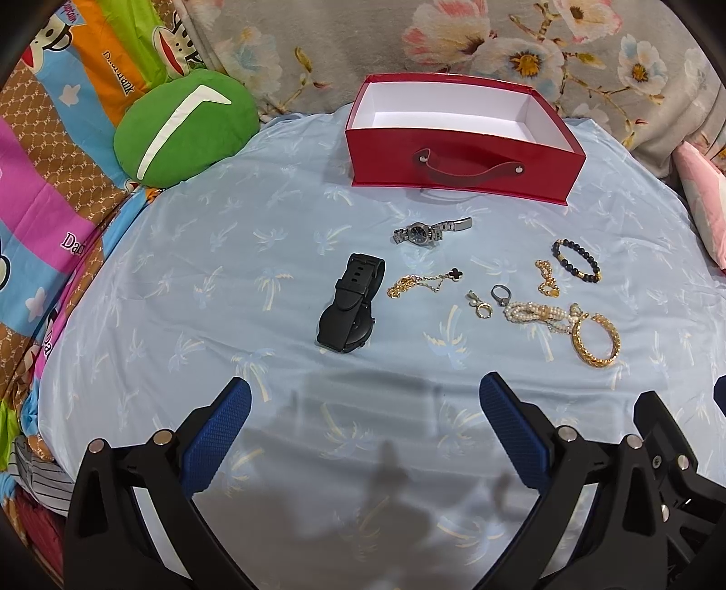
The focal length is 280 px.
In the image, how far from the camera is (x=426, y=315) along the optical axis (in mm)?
241

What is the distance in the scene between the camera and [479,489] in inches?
5.89

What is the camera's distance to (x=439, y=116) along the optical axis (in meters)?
0.45

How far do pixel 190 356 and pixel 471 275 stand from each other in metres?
0.29

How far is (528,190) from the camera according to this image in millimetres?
325

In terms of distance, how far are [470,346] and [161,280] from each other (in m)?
0.38

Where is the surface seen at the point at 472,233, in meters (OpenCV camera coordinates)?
(0.126, -0.071, 0.299)

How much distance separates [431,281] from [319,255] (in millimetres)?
122

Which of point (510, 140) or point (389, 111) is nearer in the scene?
point (510, 140)

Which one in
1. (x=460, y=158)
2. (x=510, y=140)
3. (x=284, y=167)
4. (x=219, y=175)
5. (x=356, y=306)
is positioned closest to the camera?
(x=356, y=306)

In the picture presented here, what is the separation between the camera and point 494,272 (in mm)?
262

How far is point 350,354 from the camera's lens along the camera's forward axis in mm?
226

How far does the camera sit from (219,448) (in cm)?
7.6

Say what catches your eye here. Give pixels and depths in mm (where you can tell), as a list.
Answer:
- grey ring [498,292]
- open red box [458,157]: 307 mm
- black clover [419,282]: 264 mm
- gold bangle [596,337]
- green plush cushion [183,130]: 442 mm
- black smartwatch [347,308]: 223 mm

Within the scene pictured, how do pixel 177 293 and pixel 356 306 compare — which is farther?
pixel 177 293

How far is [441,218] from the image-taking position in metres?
0.32

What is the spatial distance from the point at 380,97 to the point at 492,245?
38.7 cm

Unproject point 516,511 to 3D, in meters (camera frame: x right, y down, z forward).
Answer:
(0.110, 0.156, 0.132)
